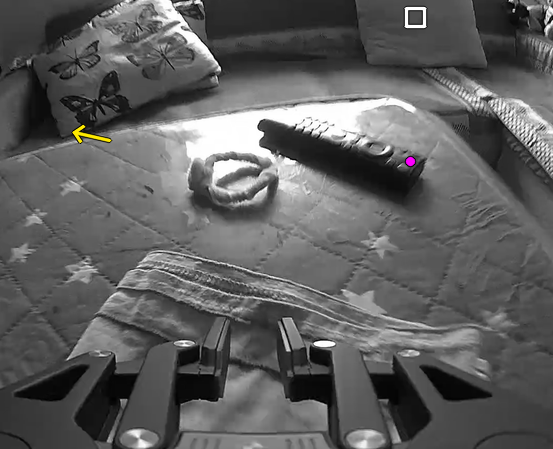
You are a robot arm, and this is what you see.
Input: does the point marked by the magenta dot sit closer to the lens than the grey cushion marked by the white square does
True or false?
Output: true
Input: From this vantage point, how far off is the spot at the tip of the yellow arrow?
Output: 114.4 cm
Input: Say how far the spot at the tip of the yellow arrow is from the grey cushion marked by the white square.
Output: 143.5 cm
